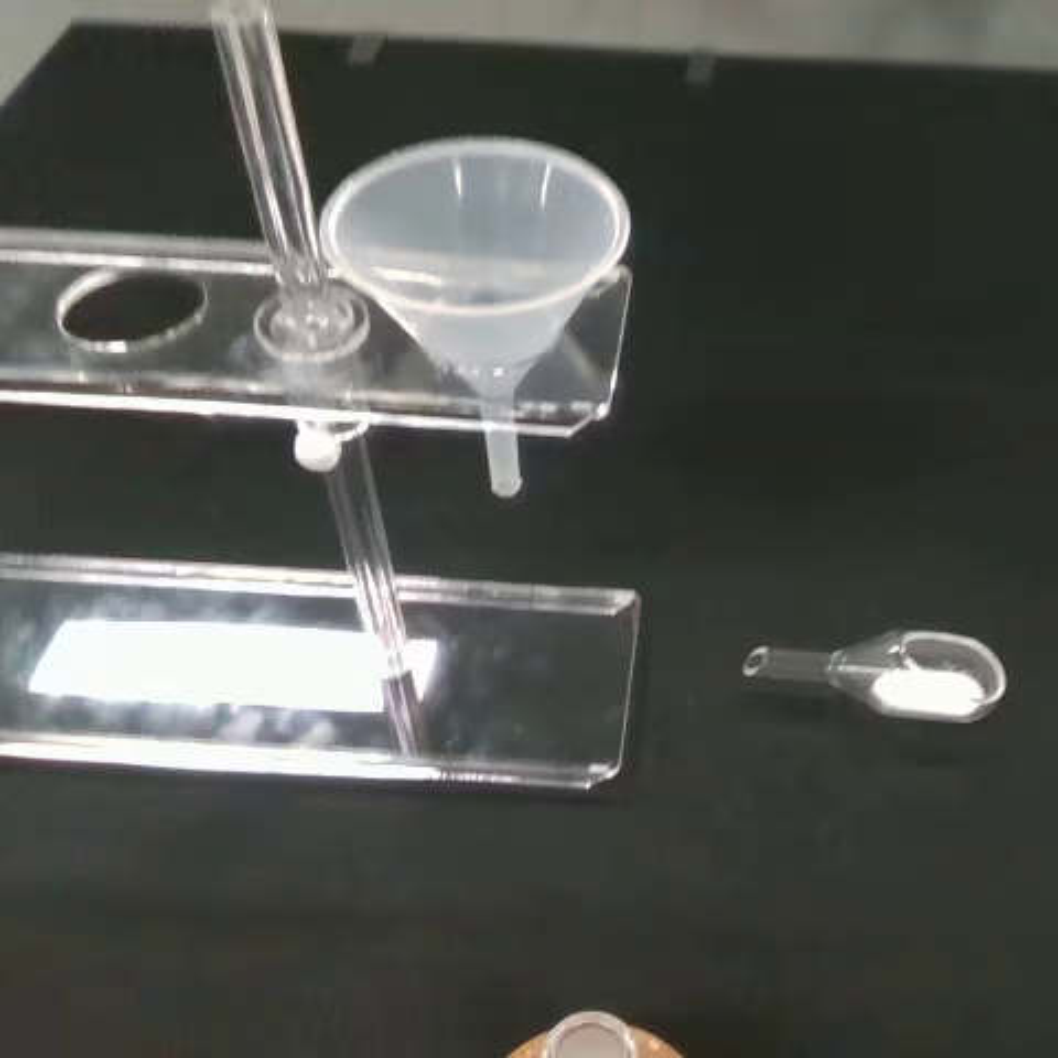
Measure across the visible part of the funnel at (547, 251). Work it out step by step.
Physical span ≈ 7.4 cm
Opposite edges: (419, 343), (622, 199)
Span in pixels = √((622 - 419)² + (343 - 199)²) = 249 px
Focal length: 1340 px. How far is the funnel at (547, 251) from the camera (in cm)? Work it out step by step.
Depth = focal length · physical span / span in pixels = 1340 · 7.4 / 249 = 39.8 cm
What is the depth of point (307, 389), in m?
0.41
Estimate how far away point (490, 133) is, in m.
0.86
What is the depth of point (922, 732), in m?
0.55
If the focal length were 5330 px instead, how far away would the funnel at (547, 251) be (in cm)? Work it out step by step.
Depth = focal length · physical span / span in pixels = 5330 · 7.4 / 249 = 158.4 cm
